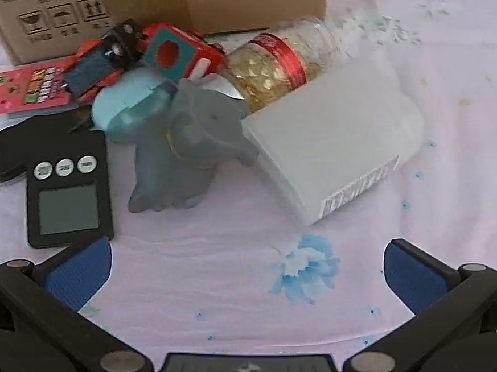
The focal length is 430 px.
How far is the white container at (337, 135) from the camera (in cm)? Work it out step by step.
Actual size ≈ 6.5 cm
Opposite edges: (306, 84), (369, 187)
Apparent size = sqrt((369 - 306)^2 + (187 - 84)^2) = 121 px
Distance = focal length * actual size / apparent size = 430 * 6.5 / 121 = 23.1 cm
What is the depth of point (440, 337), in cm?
6.1
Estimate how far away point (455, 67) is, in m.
0.28
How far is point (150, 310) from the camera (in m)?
0.20
